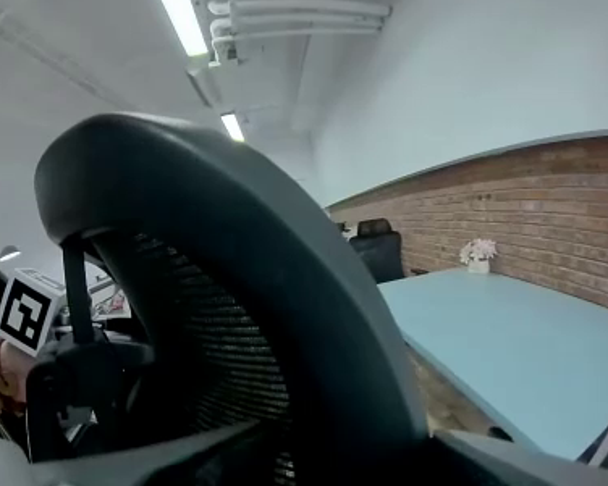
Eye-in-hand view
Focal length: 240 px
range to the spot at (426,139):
1.581 m
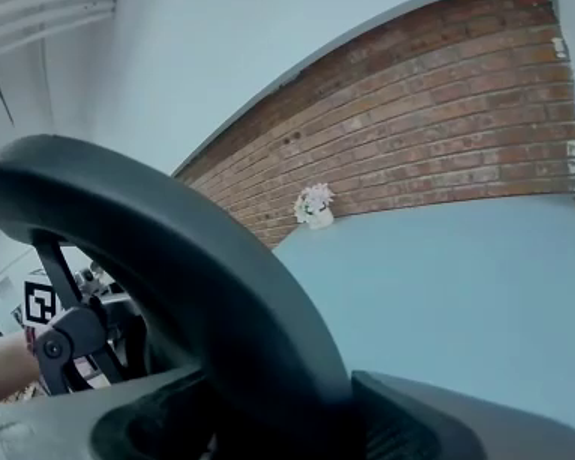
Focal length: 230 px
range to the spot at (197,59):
0.984 m
